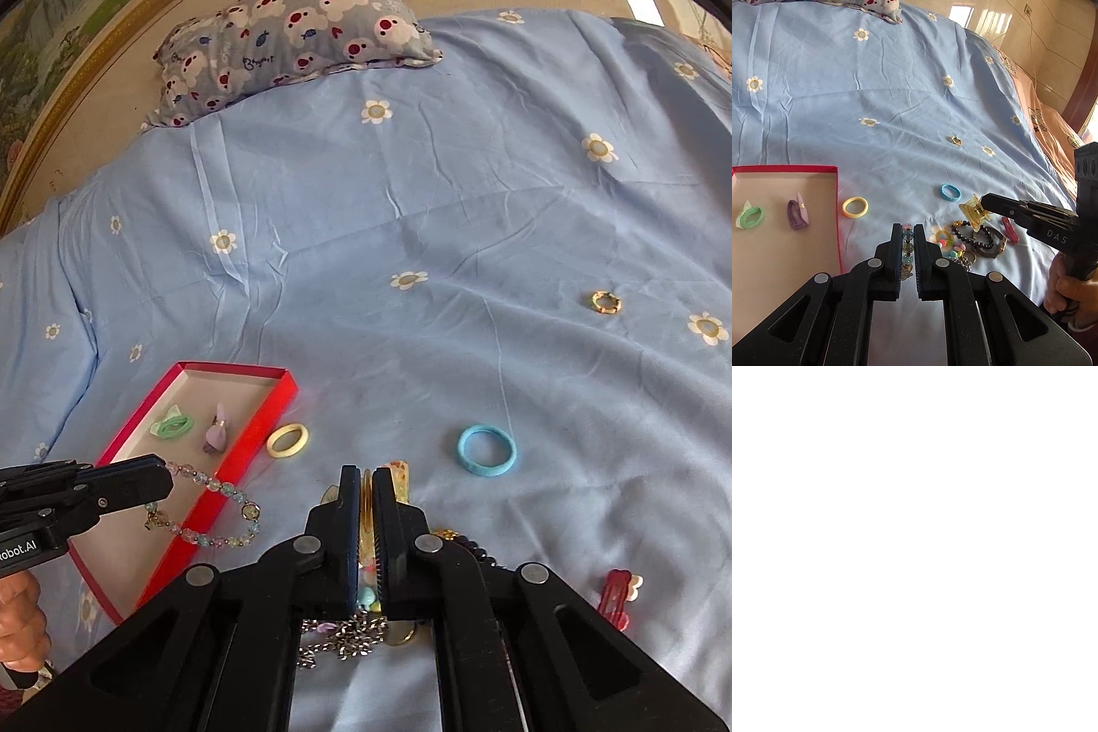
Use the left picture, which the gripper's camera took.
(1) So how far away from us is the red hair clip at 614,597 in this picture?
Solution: The red hair clip at 614,597 sits about 0.105 metres away.
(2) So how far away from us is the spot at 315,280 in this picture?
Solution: The spot at 315,280 sits about 0.484 metres away.
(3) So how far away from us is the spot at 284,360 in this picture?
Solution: The spot at 284,360 sits about 0.388 metres away.
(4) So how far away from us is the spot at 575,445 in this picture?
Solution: The spot at 575,445 sits about 0.183 metres away.
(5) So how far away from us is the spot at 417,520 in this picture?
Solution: The spot at 417,520 sits about 0.091 metres away.
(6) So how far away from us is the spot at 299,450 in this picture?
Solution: The spot at 299,450 sits about 0.277 metres away.
